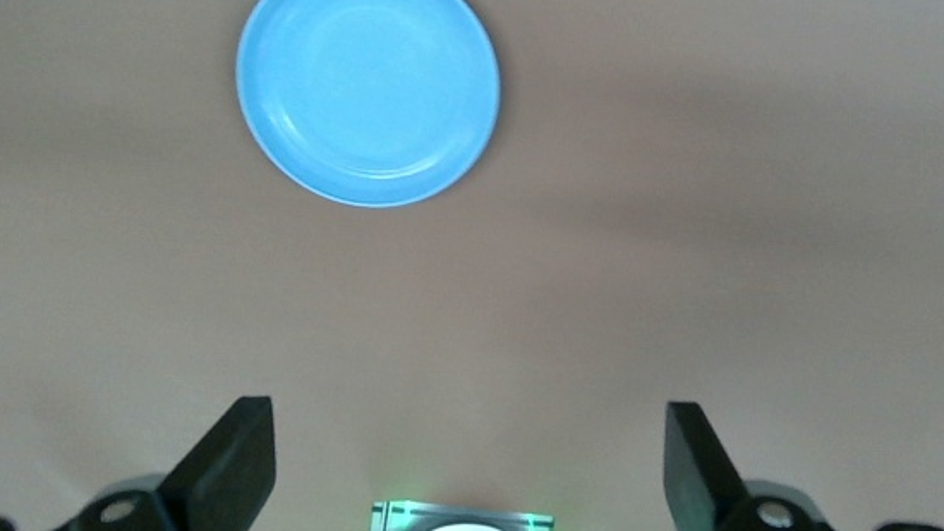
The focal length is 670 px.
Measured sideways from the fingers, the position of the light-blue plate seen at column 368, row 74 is 105 mm to the left.
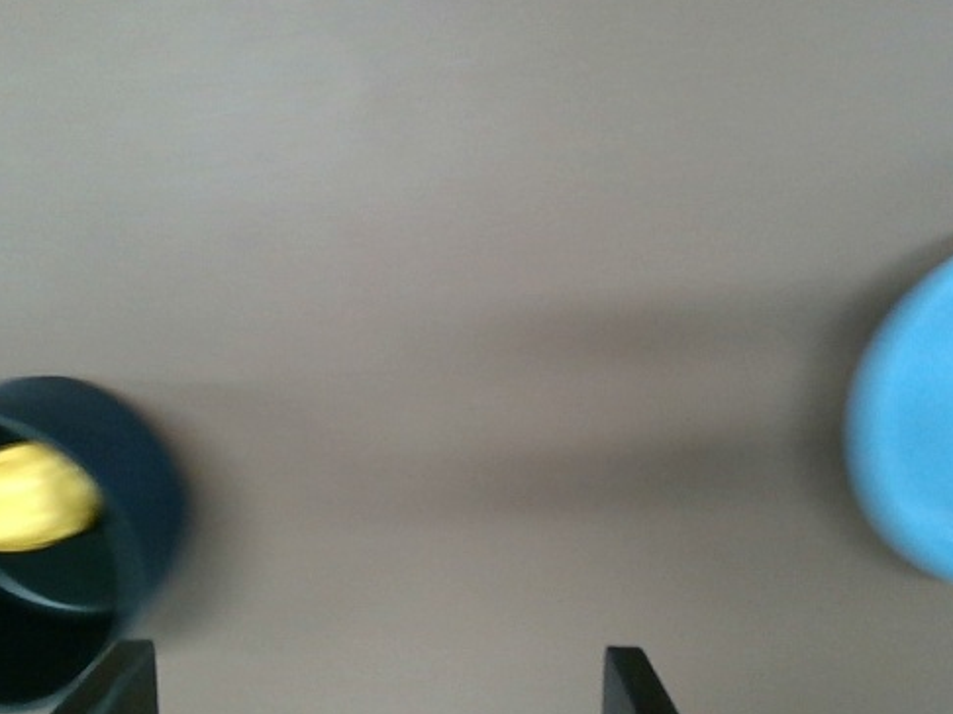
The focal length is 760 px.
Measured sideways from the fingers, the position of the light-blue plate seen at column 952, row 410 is 279 mm to the right.
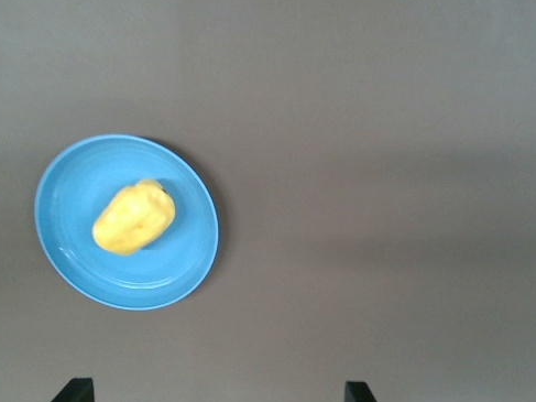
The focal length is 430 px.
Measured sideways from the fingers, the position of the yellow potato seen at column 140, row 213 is 96 mm to the left.
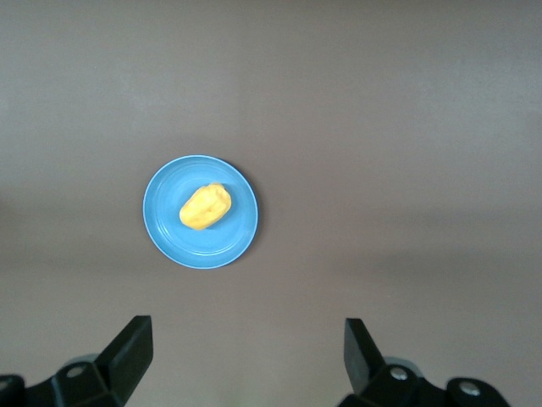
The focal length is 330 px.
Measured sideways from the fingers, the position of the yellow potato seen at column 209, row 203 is 87 mm to the left.
